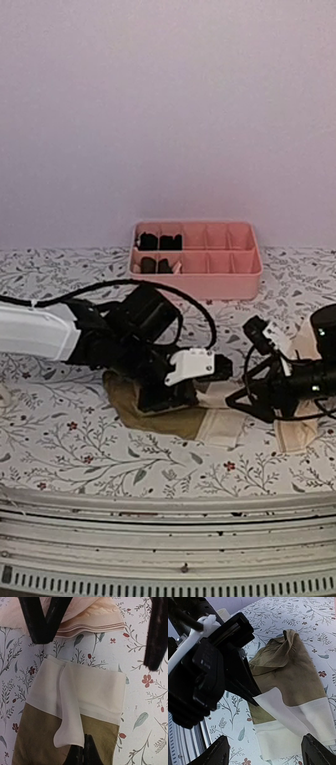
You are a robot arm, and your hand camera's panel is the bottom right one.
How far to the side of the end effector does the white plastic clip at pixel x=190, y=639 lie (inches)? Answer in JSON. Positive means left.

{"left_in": 1.5}

